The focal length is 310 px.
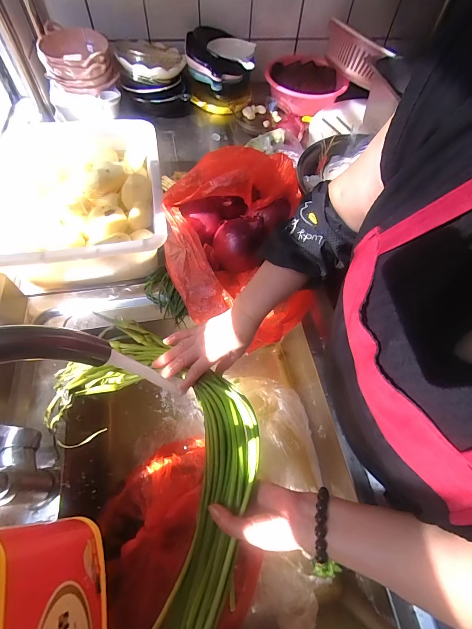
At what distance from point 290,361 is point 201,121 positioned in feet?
2.375

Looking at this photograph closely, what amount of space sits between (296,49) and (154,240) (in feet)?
2.515

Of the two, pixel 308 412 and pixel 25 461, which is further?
pixel 308 412

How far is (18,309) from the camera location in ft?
1.873

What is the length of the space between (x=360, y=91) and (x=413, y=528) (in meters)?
0.959

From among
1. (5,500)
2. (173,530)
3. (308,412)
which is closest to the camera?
(5,500)

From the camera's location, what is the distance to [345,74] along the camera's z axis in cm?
78.9

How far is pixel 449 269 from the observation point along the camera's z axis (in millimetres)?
195

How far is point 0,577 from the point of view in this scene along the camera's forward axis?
8.14 inches

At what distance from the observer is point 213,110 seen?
86.7cm

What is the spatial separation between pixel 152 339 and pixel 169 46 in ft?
2.715

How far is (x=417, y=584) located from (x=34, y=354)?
37.7cm

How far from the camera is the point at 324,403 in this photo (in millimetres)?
523

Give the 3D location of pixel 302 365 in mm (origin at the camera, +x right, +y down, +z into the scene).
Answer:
(132, 101, 611)

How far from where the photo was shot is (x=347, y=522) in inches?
12.94

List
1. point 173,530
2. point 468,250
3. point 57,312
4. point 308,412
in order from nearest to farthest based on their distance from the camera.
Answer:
point 468,250 < point 173,530 < point 57,312 < point 308,412

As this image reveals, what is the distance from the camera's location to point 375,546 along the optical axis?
307 millimetres

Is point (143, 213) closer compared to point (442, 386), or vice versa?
point (442, 386)

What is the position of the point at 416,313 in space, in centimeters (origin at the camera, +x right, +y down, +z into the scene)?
(12.4, -0.1, 21.2)

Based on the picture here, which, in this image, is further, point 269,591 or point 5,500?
point 269,591

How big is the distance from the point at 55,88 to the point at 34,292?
55.4 cm

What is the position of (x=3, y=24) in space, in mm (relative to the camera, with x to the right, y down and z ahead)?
(-449, -561, 597)

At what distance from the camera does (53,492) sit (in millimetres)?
418
